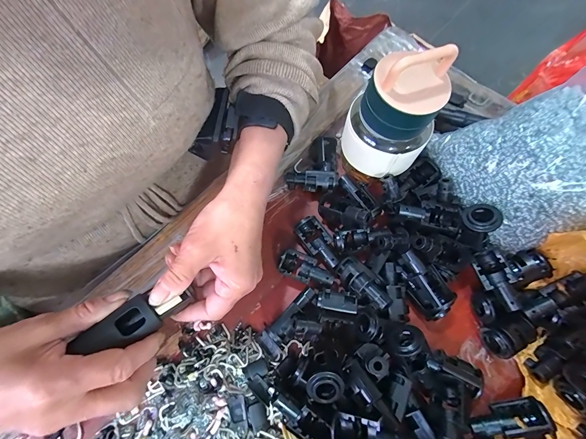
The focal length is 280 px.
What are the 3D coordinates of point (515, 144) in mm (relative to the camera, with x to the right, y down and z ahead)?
(173, -59, 218)

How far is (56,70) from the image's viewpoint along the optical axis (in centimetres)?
13.8

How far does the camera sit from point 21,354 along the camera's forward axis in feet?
0.544

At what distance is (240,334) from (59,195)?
17.4cm

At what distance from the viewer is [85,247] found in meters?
0.235

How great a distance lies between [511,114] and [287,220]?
220mm

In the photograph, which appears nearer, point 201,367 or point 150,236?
point 201,367

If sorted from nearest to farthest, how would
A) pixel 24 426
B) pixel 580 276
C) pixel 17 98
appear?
pixel 17 98, pixel 24 426, pixel 580 276

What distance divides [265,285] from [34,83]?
0.703 ft

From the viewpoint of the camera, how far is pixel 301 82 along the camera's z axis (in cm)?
25.0

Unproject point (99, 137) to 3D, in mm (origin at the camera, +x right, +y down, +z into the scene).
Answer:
(-109, -47, 158)

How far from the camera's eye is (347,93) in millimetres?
336

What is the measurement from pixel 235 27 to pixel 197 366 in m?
0.290

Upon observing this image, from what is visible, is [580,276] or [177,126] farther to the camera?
[580,276]

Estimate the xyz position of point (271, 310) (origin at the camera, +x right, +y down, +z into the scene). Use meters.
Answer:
(-0.021, 0.087, 0.265)

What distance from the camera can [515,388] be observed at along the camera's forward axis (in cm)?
23.7

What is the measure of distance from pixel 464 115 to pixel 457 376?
0.240 meters

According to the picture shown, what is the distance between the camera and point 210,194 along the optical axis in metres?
0.290

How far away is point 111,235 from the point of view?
0.242 metres

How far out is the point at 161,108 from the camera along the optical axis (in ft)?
0.567

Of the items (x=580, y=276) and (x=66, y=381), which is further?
(x=580, y=276)

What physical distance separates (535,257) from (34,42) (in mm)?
367

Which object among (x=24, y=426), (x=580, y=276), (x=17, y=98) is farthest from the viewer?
(x=580, y=276)
